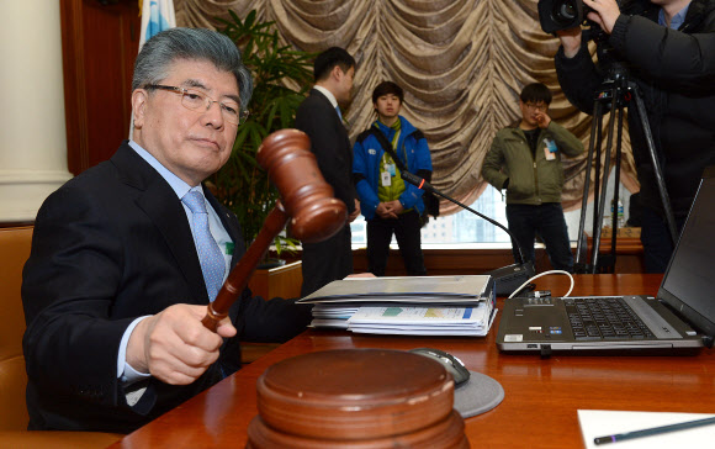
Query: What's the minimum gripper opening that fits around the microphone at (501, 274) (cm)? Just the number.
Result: 10
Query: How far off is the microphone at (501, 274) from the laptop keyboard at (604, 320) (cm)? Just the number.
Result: 44
